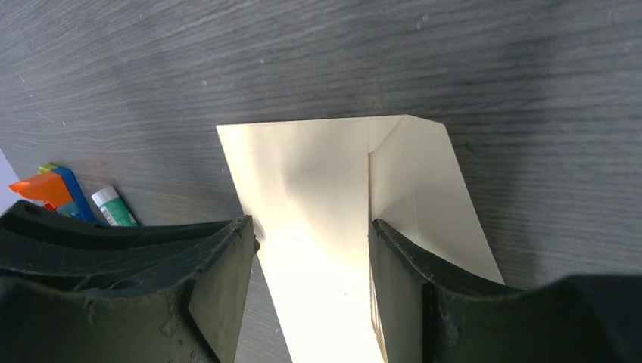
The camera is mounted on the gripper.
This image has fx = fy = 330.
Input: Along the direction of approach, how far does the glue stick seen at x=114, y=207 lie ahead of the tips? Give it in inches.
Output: 4 inches
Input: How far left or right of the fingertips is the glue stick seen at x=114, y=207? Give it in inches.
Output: left 7 inches
